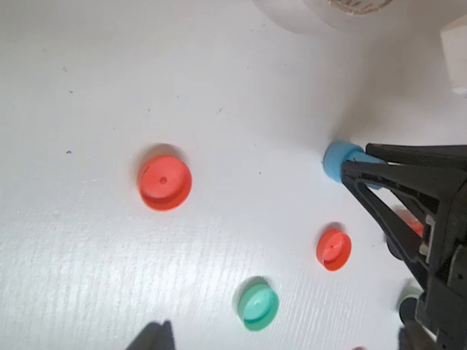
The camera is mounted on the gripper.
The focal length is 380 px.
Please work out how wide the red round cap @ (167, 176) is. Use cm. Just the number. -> 2.6
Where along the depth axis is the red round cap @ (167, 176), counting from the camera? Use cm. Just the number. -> 19.8
